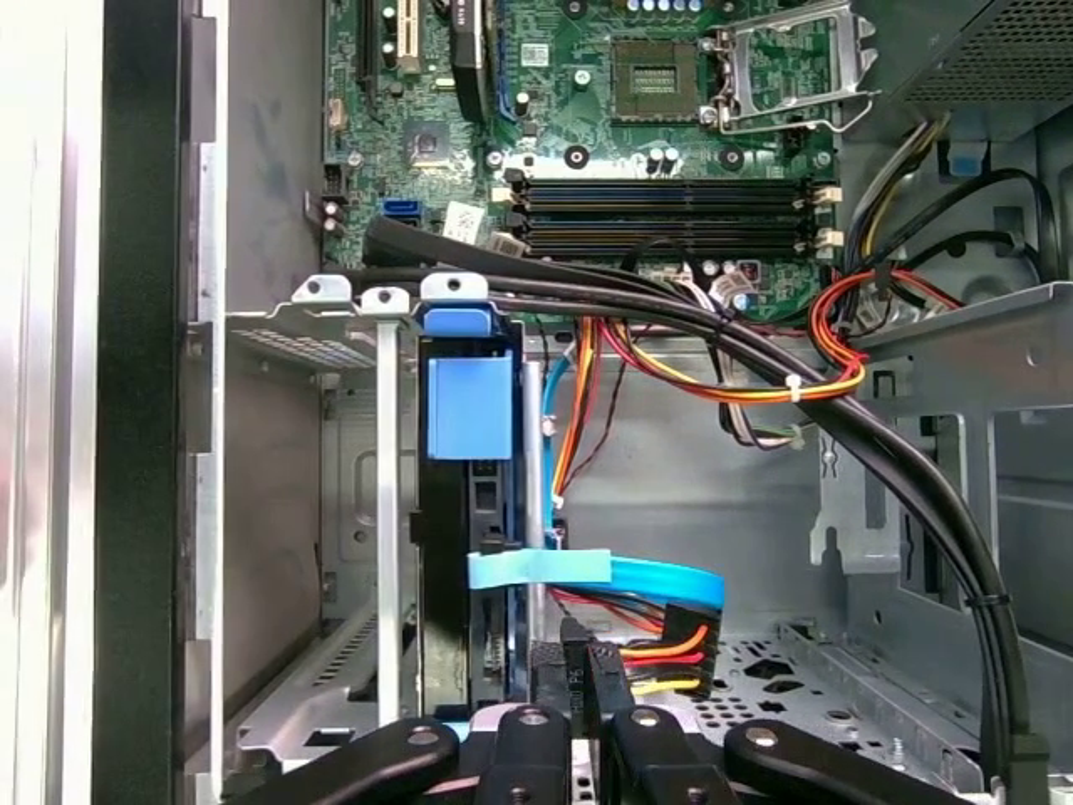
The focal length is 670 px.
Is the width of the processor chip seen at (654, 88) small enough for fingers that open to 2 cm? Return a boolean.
False

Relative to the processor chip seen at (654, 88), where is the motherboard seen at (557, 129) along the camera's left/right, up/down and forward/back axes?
5 cm to the left, then 2 cm down, then 0 cm back.

